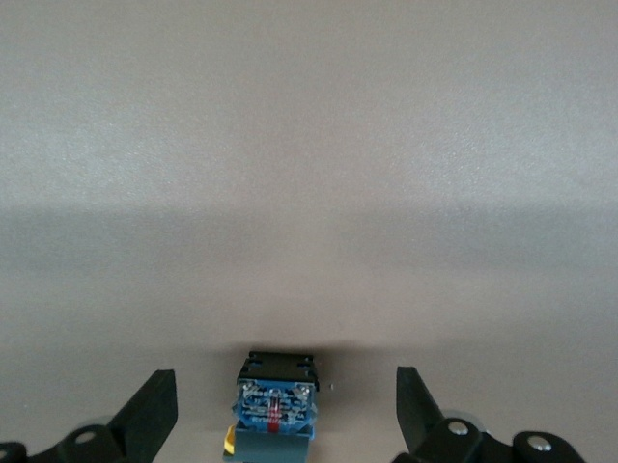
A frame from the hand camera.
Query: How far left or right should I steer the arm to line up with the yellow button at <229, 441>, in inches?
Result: left by 1.1in
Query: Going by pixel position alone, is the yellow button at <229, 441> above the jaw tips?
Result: no
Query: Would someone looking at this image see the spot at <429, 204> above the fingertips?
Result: yes
